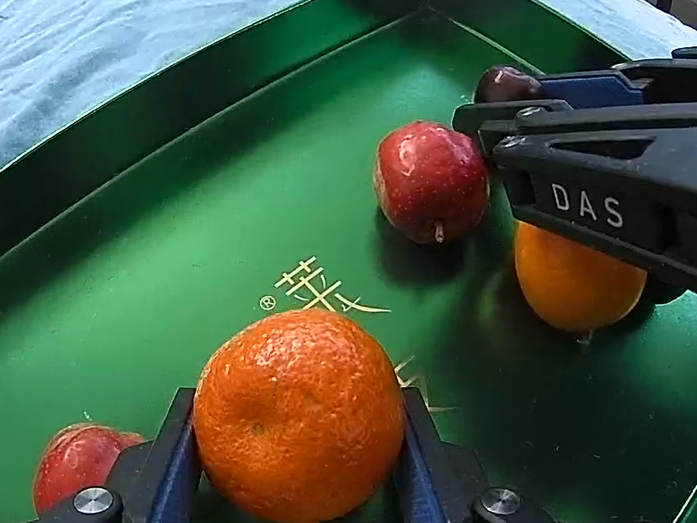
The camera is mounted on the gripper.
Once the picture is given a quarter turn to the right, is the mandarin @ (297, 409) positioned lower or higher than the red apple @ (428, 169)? higher
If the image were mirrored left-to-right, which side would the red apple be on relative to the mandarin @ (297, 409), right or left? left
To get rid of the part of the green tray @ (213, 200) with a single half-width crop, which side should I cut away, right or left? left
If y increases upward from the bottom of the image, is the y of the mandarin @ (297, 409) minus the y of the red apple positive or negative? negative
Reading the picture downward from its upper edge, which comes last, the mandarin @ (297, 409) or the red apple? the mandarin
